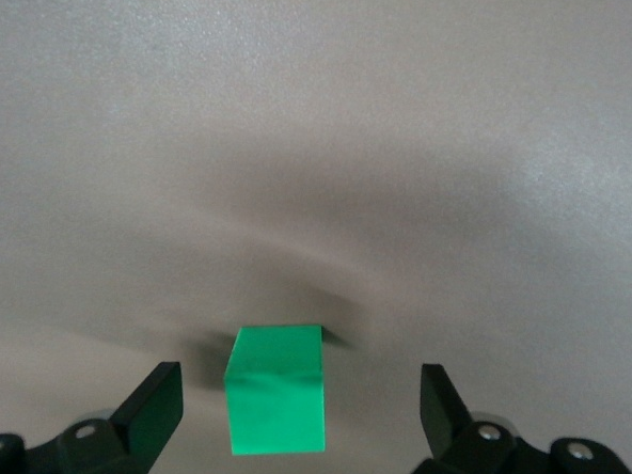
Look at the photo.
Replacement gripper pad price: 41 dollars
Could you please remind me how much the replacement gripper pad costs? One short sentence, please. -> The replacement gripper pad costs 41 dollars.
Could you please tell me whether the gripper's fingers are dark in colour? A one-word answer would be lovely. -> Yes
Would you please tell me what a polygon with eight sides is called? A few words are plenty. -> An octagon
What's the 3D distance point (x=489, y=226) to the green cube at pixel (x=277, y=388)? A rough figure will do. -> About 96 millimetres.
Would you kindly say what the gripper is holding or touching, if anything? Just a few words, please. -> Nothing at the moment
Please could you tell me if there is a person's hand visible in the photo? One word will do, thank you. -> No
